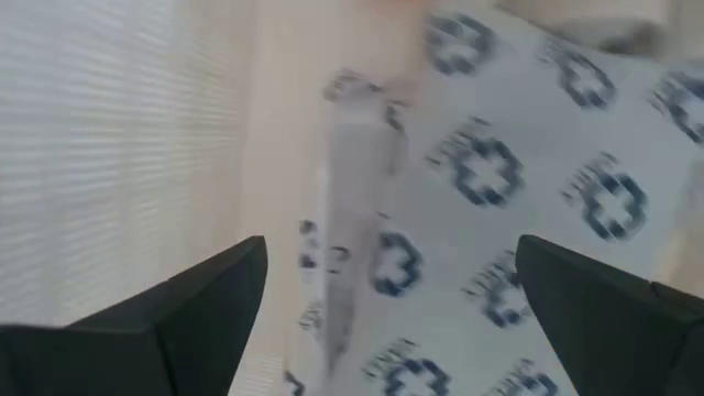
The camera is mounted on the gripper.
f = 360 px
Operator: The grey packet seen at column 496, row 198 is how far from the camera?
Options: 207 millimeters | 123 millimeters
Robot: 123 millimeters
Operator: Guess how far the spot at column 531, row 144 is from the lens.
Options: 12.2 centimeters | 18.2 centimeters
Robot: 12.2 centimeters
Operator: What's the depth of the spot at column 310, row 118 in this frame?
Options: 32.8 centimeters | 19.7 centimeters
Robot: 19.7 centimeters
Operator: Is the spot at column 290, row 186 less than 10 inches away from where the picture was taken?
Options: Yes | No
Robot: Yes
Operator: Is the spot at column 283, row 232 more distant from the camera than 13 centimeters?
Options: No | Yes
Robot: Yes
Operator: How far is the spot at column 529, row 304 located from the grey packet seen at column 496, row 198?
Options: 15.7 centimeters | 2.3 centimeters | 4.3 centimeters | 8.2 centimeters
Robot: 4.3 centimeters
